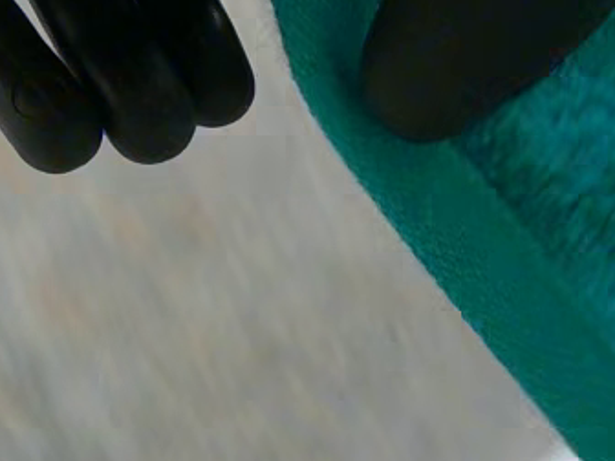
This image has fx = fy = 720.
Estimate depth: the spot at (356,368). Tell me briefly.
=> The distance between the lens and the spot at (356,368) is 70 centimetres.
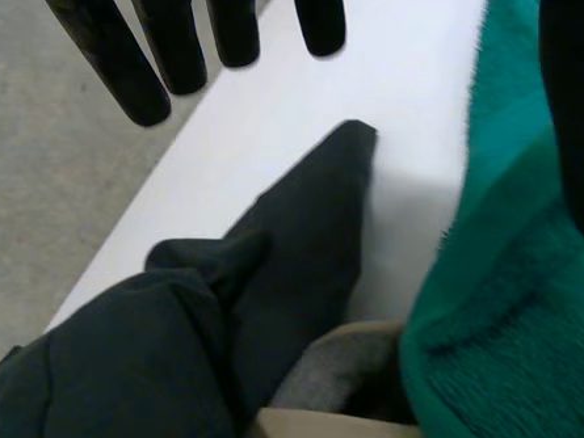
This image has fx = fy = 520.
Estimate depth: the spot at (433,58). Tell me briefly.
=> The distance between the lens and the spot at (433,58) is 29 centimetres.
